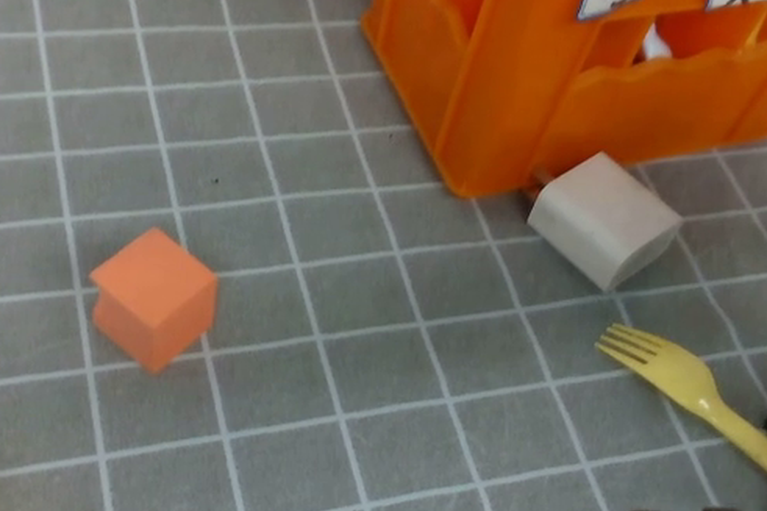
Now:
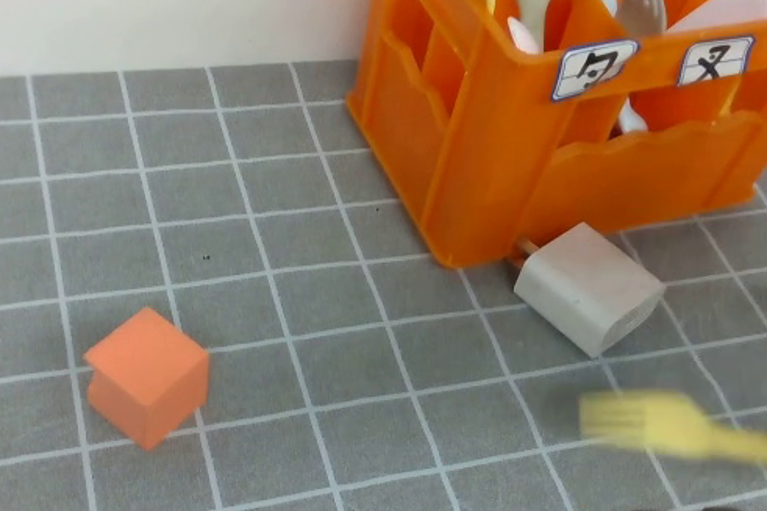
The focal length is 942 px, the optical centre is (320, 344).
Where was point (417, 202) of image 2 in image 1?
[432, 128]
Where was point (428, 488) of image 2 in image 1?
[435, 419]
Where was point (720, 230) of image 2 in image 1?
[740, 165]
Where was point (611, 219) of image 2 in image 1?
[630, 151]
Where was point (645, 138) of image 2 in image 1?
[669, 65]
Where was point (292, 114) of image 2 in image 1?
[306, 35]
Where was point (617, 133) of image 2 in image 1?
[641, 59]
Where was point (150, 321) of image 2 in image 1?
[157, 242]
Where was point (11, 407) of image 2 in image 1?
[16, 326]
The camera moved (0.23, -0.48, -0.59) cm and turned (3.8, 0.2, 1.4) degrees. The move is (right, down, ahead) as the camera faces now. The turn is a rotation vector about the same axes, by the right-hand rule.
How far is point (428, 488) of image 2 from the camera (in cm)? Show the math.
In image 1: (435, 419)
Lens distortion: small
With the camera's turn undone = (435, 419) rotated by (-3.8, -0.2, -1.4) degrees = (435, 479)
Disparity in y = 479 − 488 = -9 px, too small to triangulate
Depth by eye ≈ 40.9 cm
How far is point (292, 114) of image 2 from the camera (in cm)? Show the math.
In image 1: (306, 35)
Lens distortion: small
With the camera's turn undone = (306, 35) rotated by (-3.8, -0.2, -1.4) degrees = (296, 103)
Disparity in y = 103 − 114 = -11 px
Pixels from centre = 103 − 344 = -241 px
Depth = (focal length × move down − pixels from centre × move ahead) / disparity = (942 × (-0.48) − (-241) × (-0.59)) / (-11) = (-452.16 − 142.19) / (-11) = -594.35 / (-11) = 54.0 cm
